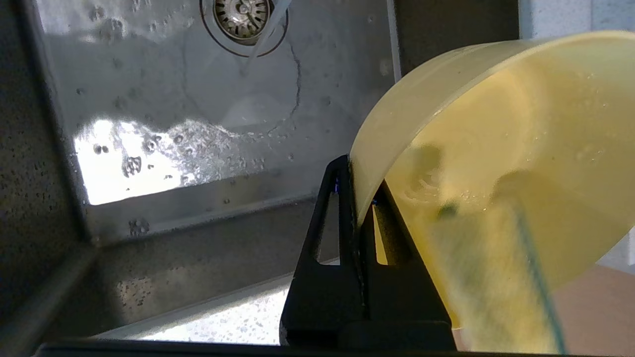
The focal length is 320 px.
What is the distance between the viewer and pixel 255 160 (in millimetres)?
459

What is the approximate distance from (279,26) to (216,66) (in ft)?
0.35

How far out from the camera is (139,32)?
1.269 feet

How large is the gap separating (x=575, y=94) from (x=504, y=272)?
8.0cm

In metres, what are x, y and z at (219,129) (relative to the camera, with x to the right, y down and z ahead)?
(-0.133, -0.073, 0.436)

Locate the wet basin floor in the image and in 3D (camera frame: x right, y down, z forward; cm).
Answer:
(199, 99), at (-15.5, -11.0, 42.2)

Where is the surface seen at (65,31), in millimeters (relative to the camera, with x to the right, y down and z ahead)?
(-283, -171, 359)

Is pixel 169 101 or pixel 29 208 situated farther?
pixel 169 101

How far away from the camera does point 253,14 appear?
43.3cm

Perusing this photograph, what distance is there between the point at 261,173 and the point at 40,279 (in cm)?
26.4

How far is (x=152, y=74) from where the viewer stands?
398 millimetres

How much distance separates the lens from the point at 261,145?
46.0cm

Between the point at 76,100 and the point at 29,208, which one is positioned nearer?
the point at 29,208

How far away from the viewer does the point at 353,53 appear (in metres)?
0.49

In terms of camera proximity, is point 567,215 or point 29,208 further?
point 29,208

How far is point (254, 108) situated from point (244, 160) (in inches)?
2.92

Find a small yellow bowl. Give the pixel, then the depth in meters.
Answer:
(500, 129), 0.149 meters

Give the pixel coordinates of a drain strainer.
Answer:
[242,12]

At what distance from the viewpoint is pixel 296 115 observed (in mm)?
474

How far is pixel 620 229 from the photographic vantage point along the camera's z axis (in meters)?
0.13
